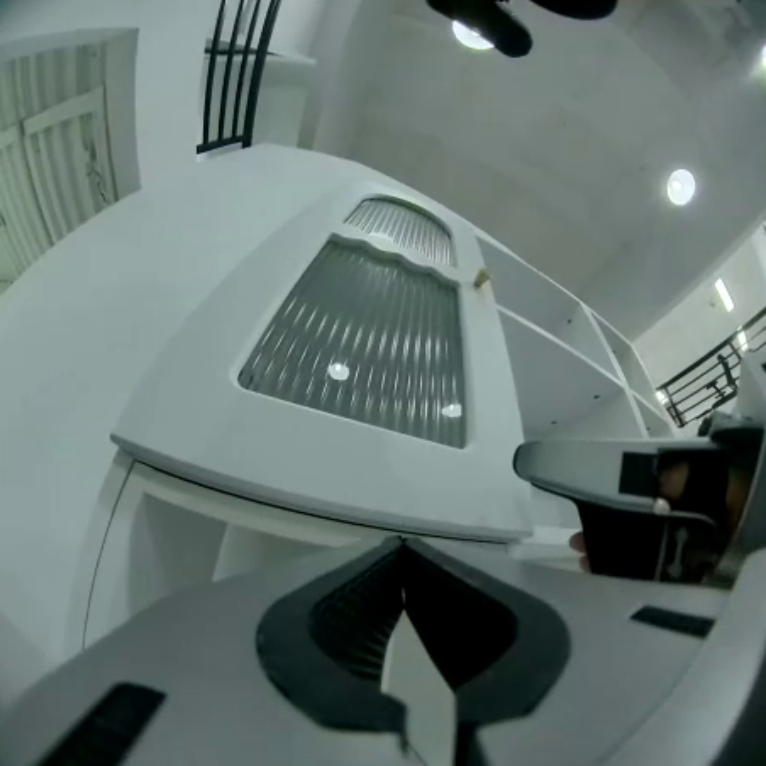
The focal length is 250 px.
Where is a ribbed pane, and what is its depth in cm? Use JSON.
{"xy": [361, 341], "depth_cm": 21.2}
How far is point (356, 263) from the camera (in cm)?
26.8
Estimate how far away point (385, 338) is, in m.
0.224
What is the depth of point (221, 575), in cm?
25.5
